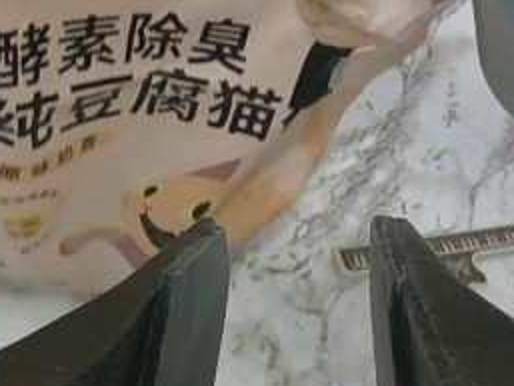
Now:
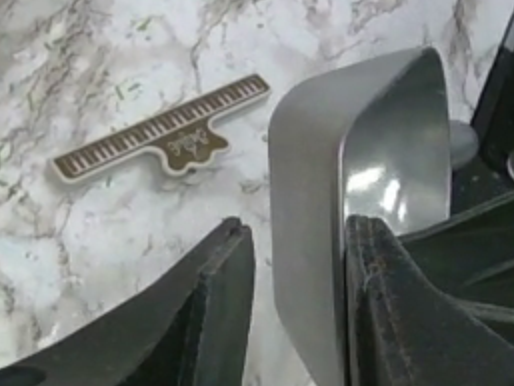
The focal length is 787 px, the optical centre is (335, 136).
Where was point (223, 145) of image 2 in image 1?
[481, 279]
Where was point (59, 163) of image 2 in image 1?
[342, 253]
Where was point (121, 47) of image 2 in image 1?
[415, 169]
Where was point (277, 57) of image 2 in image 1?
out of view
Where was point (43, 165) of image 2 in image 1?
[328, 251]
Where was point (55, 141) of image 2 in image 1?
[343, 234]
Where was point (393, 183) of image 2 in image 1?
out of view
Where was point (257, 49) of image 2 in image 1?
out of view
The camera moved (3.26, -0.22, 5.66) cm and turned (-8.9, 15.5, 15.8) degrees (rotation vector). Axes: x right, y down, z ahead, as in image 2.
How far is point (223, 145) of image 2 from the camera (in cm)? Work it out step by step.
Match in image 1: (481, 279)
Lens distortion: small
Without the rotation = (481, 279) rotated by (8.9, -15.5, -15.8) degrees = (284, 140)
Parallax in x = 284 - 223 = 61 px
Pixels from centre = 284 - 335 = -51 px
Depth = (focal length * move right - pixels from centre * move ahead) / parallax = (787 * 3.26 - (-51) * 5.66) / 61 = (2565.62 - (-288.66)) / 61 = 2854.28 / 61 = 46.8 cm
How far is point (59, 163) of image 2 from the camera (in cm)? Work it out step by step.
Match in image 1: (342, 253)
Lens distortion: small
Without the rotation = (342, 253) rotated by (8.9, -15.5, -15.8) degrees = (144, 156)
Parallax in x = 144 - 59 = 85 px
Pixels from centre = 144 - 335 = -191 px
Depth = (focal length * move right - pixels from centre * move ahead) / parallax = (787 * 3.26 - (-191) * 5.66) / 85 = (2565.62 - (-1081.06)) / 85 = 3646.68 / 85 = 42.9 cm
